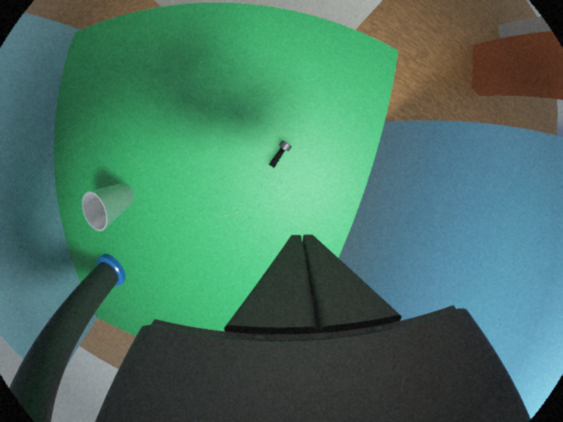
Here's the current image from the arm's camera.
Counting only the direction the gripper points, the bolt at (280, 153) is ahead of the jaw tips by 19.7 cm.
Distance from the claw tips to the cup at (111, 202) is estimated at 31.1 cm.
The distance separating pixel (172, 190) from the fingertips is 28.7 cm.
